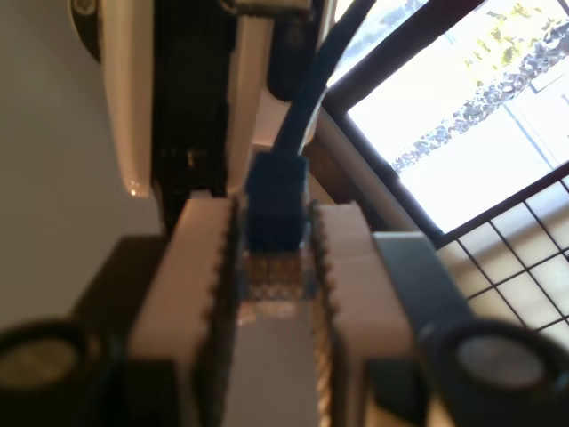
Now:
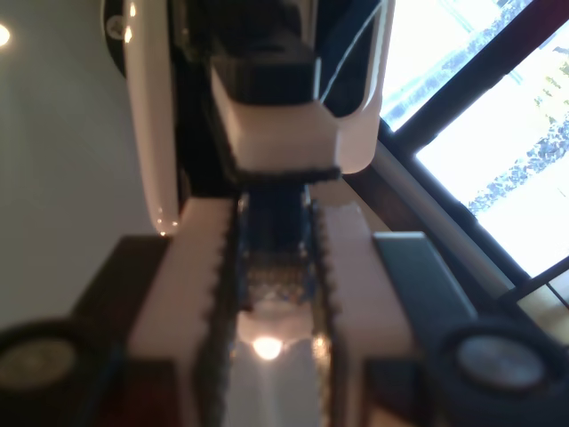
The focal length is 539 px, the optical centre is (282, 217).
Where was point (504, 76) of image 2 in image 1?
[439, 36]
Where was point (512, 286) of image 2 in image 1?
[428, 239]
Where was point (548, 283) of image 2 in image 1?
[458, 239]
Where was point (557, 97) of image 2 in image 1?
[486, 60]
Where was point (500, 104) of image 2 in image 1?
[432, 65]
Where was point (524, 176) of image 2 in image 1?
[448, 136]
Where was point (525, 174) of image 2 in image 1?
[449, 134]
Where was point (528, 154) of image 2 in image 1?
[454, 115]
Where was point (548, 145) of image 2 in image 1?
[473, 107]
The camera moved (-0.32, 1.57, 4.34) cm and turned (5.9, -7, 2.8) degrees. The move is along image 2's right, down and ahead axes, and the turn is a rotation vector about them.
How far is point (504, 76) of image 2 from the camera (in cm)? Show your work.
Match in image 1: (439, 36)
Lens distortion: small
Corrected for the turn = (439, 36) rotated by (-5.9, 7, -2.8) degrees = (499, 81)
Disparity in x = 499 - 504 = -5 px, too small to triangulate
Depth by eye ~ 234.4 cm
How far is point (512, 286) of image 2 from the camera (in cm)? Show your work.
Match in image 1: (428, 239)
Lens distortion: small
Corrected for the turn = (428, 239) rotated by (-5.9, 7, -2.8) degrees = (506, 288)
Disparity in x = 506 - 512 = -6 px, too small to triangulate
Depth by eye ~ 221.9 cm
